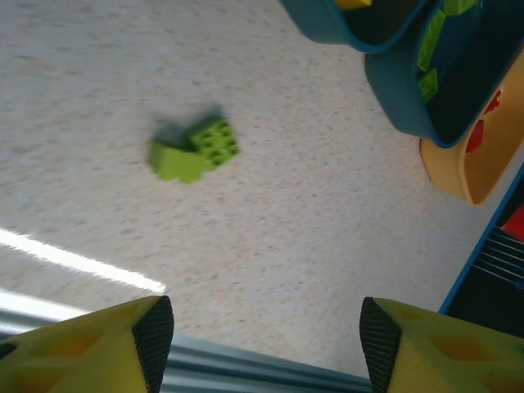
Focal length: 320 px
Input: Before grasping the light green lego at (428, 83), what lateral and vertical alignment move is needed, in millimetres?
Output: 197 millimetres to the right, then 19 millimetres up
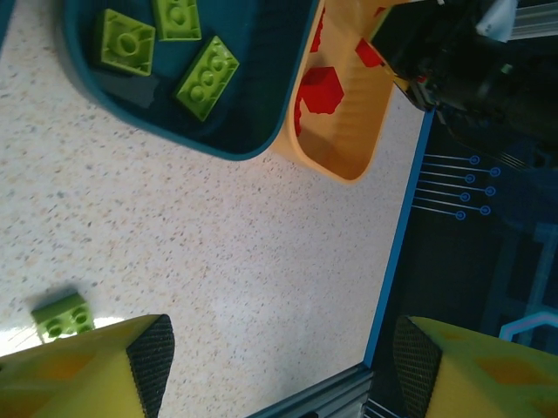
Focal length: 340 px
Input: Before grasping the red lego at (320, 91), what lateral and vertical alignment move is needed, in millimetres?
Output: 37 millimetres to the right, then 20 millimetres up
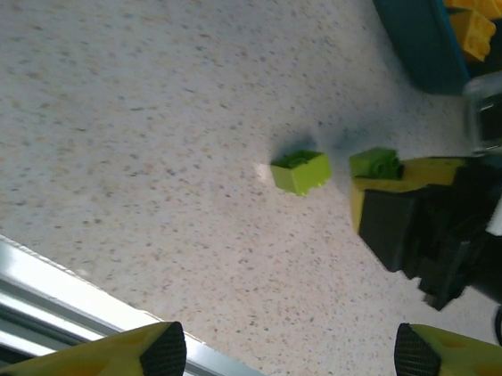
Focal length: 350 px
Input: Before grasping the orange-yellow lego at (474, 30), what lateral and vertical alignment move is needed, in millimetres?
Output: 152 millimetres to the right, then 79 millimetres up
